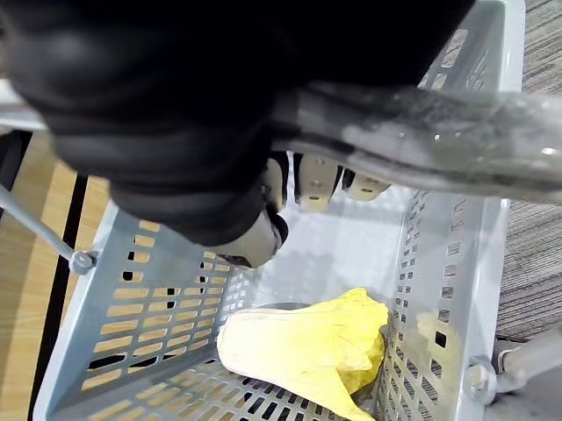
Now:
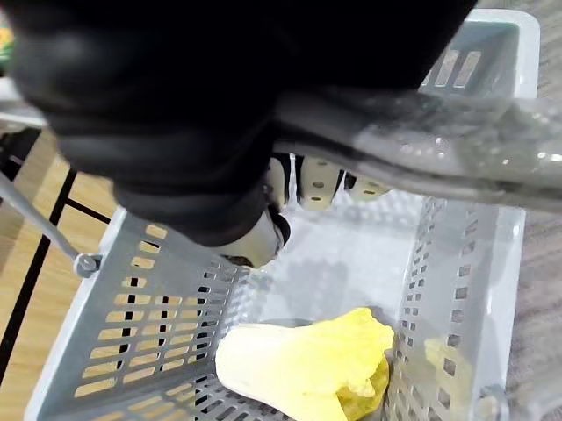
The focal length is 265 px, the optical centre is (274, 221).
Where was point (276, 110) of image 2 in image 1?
on the gripper
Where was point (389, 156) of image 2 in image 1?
on the gripper
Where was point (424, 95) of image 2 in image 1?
on the gripper
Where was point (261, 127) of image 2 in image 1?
on the gripper
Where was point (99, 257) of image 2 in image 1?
moved
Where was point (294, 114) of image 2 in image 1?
on the gripper
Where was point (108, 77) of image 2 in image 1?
on the gripper
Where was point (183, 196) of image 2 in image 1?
on the gripper
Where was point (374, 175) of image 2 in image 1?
on the gripper
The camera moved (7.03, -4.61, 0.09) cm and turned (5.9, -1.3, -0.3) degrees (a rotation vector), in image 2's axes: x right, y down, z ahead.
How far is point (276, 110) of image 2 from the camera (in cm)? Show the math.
Match in image 1: it moves with the camera, so can't triangulate
Depth by eye ≈ 6.3 cm
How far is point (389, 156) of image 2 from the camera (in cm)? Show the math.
Match in image 1: it moves with the camera, so can't triangulate
Depth by eye ≈ 6.0 cm
